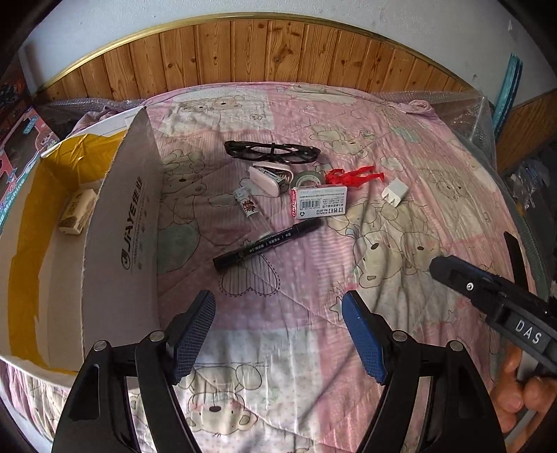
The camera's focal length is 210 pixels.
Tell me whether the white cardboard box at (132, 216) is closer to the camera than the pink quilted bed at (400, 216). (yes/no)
yes
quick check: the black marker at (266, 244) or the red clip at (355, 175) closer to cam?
black marker
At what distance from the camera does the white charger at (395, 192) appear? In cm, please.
29.2
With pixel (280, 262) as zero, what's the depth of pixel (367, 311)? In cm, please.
-14.5
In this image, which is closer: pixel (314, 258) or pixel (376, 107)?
pixel (314, 258)
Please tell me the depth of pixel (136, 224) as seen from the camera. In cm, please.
18.1
